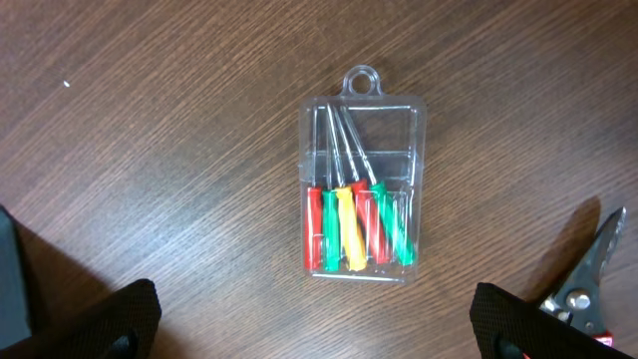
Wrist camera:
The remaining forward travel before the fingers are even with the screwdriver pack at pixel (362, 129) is 12.6 centimetres.
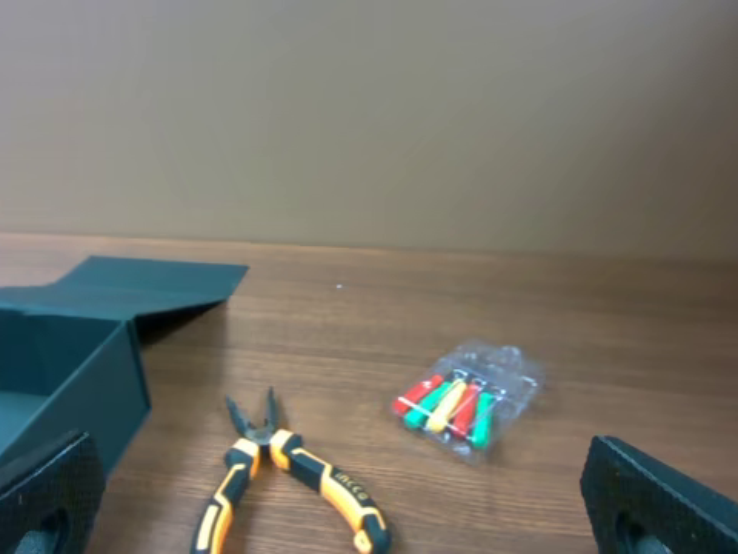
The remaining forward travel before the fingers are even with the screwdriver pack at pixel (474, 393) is 22.5 centimetres.
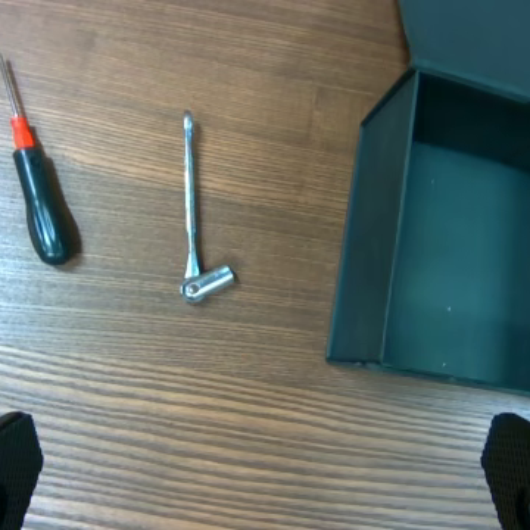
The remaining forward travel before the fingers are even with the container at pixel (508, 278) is 25.1 centimetres.
